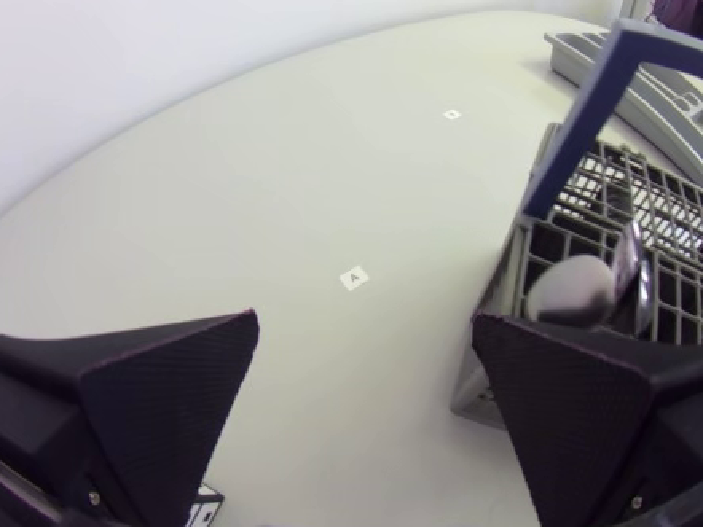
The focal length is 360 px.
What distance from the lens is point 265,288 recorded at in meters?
0.264

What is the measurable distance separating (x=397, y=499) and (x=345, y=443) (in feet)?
0.157

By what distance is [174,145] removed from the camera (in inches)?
14.61

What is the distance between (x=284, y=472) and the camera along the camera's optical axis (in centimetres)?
19.3

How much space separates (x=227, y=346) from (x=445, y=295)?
19.1cm

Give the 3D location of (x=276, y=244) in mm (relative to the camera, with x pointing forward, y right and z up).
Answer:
(285, -60, 15)

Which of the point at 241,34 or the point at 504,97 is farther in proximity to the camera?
the point at 241,34

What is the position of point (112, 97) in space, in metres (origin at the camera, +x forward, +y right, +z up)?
(0.373, -0.328, 0.214)

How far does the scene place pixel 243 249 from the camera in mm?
284

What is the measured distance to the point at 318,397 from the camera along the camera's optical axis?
0.717ft

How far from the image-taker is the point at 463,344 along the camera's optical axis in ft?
0.757

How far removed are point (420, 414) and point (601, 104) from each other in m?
0.192

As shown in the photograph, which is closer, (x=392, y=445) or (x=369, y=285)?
(x=392, y=445)

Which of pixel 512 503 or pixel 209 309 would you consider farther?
pixel 209 309

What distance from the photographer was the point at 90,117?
1.210 feet

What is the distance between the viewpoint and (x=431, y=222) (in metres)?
0.289

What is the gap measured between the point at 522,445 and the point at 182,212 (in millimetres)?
324
